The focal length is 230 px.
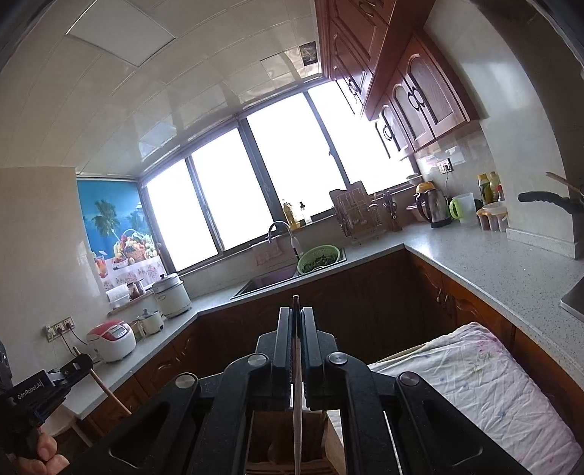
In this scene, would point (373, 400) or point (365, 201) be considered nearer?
point (373, 400)

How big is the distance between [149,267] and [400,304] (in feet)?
7.376

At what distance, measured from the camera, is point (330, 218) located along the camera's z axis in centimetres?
181.9

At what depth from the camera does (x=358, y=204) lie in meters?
1.634

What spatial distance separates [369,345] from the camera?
1.338 meters

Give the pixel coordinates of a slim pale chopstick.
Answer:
(297, 410)

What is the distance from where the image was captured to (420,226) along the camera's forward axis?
142.1 cm

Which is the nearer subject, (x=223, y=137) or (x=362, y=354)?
(x=362, y=354)

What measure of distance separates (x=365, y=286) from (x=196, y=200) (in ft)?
5.929

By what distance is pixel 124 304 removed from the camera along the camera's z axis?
1.447 metres

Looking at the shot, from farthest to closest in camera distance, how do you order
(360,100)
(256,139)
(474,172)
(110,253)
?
1. (256,139)
2. (110,253)
3. (360,100)
4. (474,172)

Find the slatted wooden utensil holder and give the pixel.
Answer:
(288, 460)

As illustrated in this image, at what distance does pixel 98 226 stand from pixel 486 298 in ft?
8.141

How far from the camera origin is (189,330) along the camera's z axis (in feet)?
4.461

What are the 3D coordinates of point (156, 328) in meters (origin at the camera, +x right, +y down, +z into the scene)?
(-0.920, 0.598, 1.298)

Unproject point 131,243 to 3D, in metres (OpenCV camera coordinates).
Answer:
(-1.572, 0.033, 1.893)

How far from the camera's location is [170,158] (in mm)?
2183

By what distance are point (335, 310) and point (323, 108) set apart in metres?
1.740

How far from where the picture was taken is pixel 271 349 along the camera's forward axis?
0.283 ft
